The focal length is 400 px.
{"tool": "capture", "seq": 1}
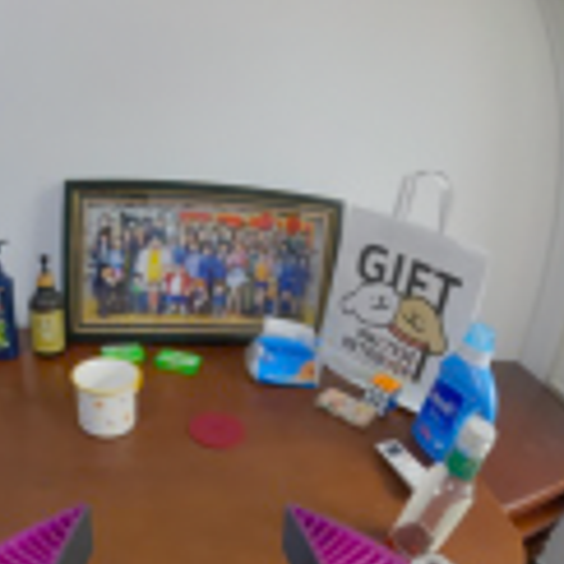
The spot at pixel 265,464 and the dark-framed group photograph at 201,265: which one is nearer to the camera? the spot at pixel 265,464
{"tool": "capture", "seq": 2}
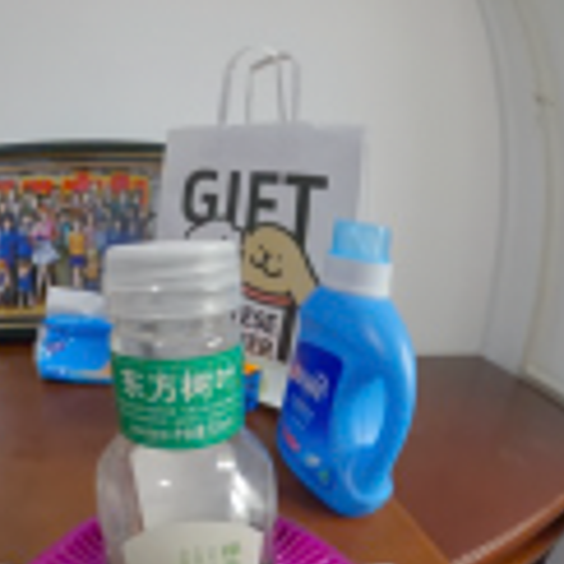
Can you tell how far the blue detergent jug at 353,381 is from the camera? 0.314 m
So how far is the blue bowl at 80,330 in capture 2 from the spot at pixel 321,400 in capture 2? 0.327 m
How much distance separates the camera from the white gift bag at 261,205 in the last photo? 0.471 m
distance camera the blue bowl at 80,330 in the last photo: 0.472 m
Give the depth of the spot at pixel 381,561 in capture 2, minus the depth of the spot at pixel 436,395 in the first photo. -0.379 m
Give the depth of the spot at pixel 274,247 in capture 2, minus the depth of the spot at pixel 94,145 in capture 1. -0.289 m
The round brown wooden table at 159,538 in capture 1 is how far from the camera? 0.373 m
